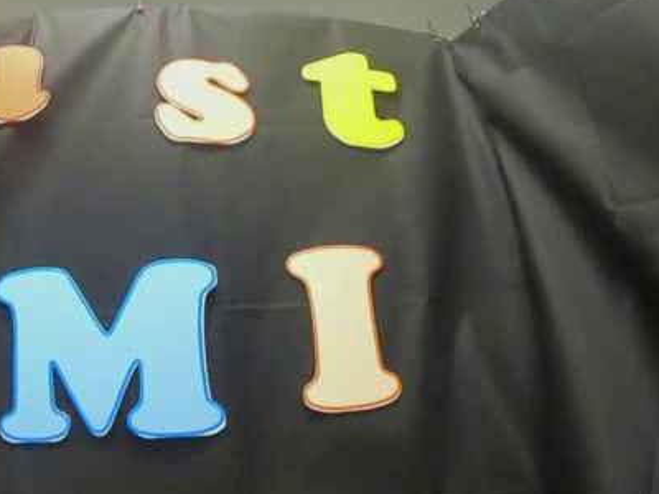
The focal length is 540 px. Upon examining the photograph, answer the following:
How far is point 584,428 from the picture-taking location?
751mm

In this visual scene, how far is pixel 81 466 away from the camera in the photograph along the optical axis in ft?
2.220

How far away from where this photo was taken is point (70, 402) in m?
0.724

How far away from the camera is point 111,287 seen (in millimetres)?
811

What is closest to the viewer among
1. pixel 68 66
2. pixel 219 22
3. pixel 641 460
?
pixel 641 460

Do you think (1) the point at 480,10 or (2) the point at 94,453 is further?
(1) the point at 480,10

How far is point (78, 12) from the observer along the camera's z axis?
1019 millimetres

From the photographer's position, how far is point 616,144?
2.619ft

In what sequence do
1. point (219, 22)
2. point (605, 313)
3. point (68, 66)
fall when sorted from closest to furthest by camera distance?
point (605, 313)
point (68, 66)
point (219, 22)

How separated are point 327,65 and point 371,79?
10.5 cm

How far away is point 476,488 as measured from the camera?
2.763 feet

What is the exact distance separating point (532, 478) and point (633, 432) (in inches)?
8.99

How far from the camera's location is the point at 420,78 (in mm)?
1235

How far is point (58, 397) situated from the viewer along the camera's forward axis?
28.32 inches

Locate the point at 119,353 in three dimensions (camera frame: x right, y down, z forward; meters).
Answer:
(-0.332, 0.186, 0.775)

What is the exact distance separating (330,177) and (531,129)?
1.415ft

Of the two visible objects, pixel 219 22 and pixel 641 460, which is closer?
pixel 641 460

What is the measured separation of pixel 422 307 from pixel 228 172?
45.4cm

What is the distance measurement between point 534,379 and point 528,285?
7.70 inches

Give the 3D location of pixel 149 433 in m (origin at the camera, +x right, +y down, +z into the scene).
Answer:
(-0.276, 0.327, 0.737)

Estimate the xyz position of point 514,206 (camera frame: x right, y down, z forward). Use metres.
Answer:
(0.376, -0.107, 1.027)

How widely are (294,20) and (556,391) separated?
1.058 m

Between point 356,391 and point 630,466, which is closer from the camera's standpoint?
point 630,466
